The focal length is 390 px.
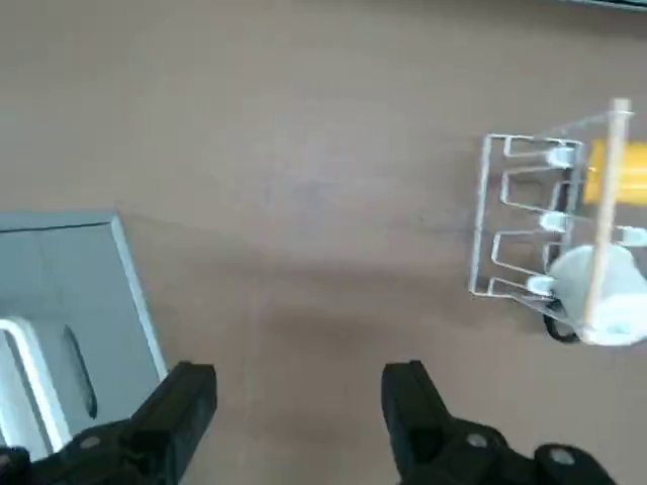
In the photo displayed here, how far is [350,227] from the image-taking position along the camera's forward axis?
561 mm

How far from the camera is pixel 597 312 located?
0.419m

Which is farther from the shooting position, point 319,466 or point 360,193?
point 319,466

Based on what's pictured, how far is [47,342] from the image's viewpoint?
37.9cm

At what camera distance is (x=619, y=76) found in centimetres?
54.1

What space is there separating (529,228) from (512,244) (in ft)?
0.107

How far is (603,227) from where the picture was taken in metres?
0.388

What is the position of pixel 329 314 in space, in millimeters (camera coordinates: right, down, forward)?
(4, 100, 574)

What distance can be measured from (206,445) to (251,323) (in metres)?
0.205

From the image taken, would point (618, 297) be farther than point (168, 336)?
No

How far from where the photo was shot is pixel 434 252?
1.854 ft

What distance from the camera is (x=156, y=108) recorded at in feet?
1.783

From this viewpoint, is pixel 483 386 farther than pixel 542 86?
Yes

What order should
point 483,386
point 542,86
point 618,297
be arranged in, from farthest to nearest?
point 483,386, point 542,86, point 618,297

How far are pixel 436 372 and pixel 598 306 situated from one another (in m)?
0.245

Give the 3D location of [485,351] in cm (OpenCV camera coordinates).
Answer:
(23.7, 15.6, 58.0)

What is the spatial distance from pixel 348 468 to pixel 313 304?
0.264 m

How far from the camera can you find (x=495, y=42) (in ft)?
1.761

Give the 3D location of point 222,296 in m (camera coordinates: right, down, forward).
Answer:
(-0.151, 0.073, 0.571)

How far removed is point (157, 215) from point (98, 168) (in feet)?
0.347

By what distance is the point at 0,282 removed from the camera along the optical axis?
0.344m

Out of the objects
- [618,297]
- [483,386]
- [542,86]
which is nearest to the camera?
[618,297]

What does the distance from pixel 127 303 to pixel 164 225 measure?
11.9 centimetres
